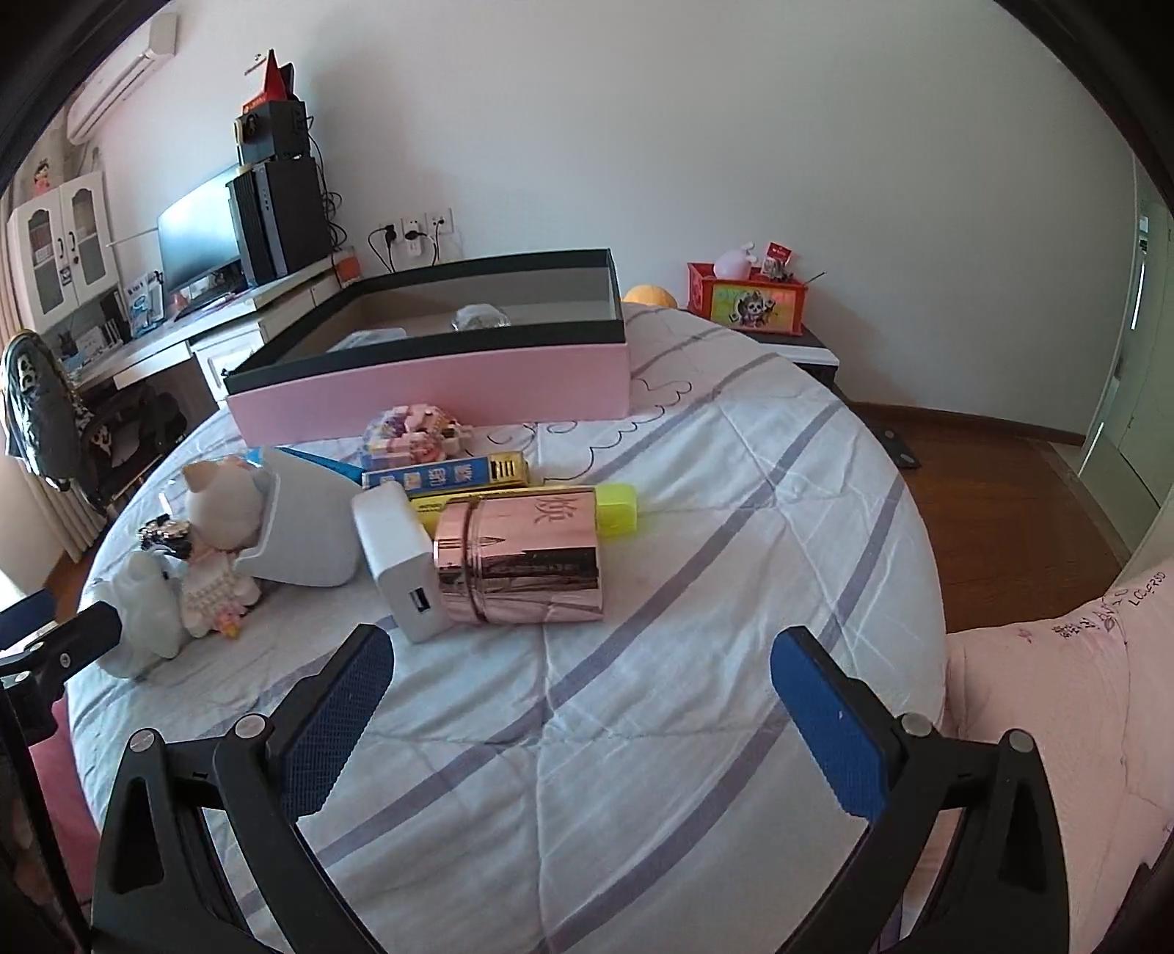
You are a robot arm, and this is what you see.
How wide is the rose-gold can located at 511,558 where the fingers would close on it in centimeters? 5.0 centimetres.
The white charger located at 397,548 vs the yellow marker located at 613,498, which is nearer the lens? The white charger.
